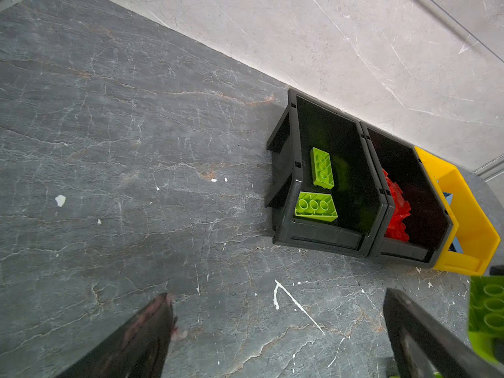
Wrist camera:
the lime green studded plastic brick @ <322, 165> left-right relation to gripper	right
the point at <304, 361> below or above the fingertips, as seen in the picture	below
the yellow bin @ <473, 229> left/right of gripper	right
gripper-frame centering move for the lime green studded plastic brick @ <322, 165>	right: 66 mm and down: 40 mm
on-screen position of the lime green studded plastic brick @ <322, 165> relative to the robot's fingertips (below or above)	above
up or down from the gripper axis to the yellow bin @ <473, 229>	down
